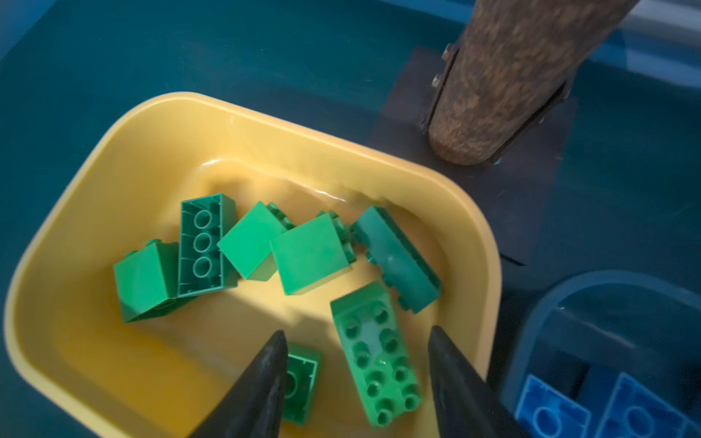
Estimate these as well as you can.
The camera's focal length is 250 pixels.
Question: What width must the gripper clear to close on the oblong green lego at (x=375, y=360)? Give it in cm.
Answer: 2.9 centimeters, roughly.

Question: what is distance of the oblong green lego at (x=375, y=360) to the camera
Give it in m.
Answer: 0.122 meters.

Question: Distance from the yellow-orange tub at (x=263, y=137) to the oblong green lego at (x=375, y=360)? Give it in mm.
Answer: Looks like 141 millimeters.

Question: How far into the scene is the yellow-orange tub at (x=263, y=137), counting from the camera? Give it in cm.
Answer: Looks like 16.5 centimeters.

